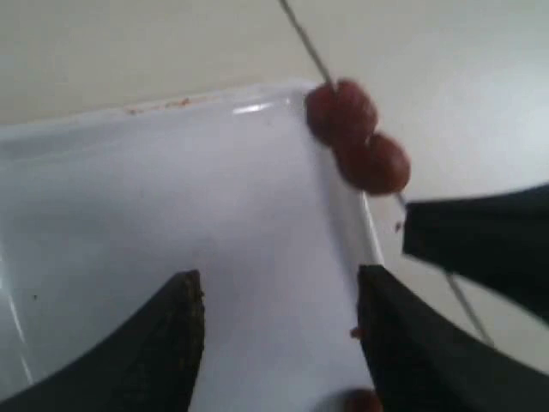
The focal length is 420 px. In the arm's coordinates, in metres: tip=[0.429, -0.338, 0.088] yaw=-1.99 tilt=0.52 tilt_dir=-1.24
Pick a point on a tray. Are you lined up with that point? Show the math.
Tray: at (214, 184)
Spot straight below the gripper: (197, 246)
Error right in the picture ≈ 0.009 m
Error up in the picture ≈ 0.031 m
Picture right, in the arm's axes = (cos(yaw), sin(yaw)) = (cos(-1.99), sin(-1.99)) = (-0.407, -0.913)
Picture up, in the arm's axes = (-sin(yaw), cos(yaw)) = (0.913, -0.407)
Move = error right × picture right + error up × picture up = 0.009 × (-0.407, -0.913) + 0.031 × (0.913, -0.407) = (0.025, -0.021) m
Goal = tip + move = (0.429, -0.338) + (0.025, -0.021) = (0.454, -0.359) m
Length of the move = √(0.025² + (-0.021)²) = 0.033 m
Lined up (within 0.02 m)? 0.033 ≥ 0.02, so no
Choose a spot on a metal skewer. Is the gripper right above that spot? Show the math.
Metal skewer: at (313, 53)
Spot straight below the gripper: (197, 246)
Error right in the picture ≈ 0.070 m
Error up in the picture ≈ 0.109 m
Picture right, in the arm's axes = (cos(yaw), sin(yaw)) = (cos(-1.99), sin(-1.99)) = (-0.407, -0.913)
Picture up, in the arm's axes = (-sin(yaw), cos(yaw)) = (0.913, -0.407)
Move = error right × picture right + error up × picture up = 0.070 × (-0.407, -0.913) + 0.109 × (0.913, -0.407) = (0.071, -0.108) m
Goal = tip + move = (0.429, -0.338) + (0.071, -0.108) = (0.500, -0.446) m
Length of the move = √(0.071² + (-0.108)²) = 0.129 m
Lined up (within 0.02 m)? 0.129 ≥ 0.02, so no
